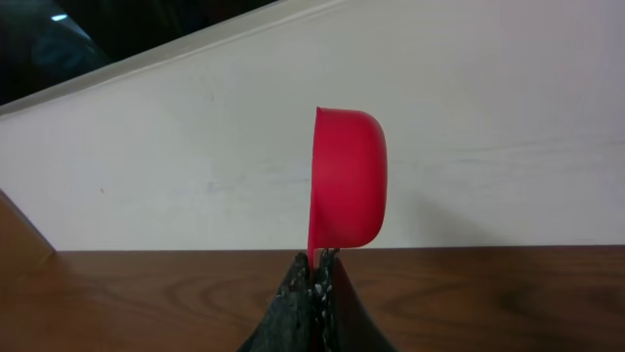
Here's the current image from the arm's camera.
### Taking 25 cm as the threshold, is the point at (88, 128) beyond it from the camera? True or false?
true

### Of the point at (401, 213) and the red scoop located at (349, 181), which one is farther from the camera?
the point at (401, 213)

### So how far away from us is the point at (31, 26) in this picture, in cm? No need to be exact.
64 cm

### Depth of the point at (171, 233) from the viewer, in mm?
646 mm

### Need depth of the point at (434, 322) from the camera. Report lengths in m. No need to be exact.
0.37 m

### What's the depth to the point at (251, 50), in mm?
400 mm

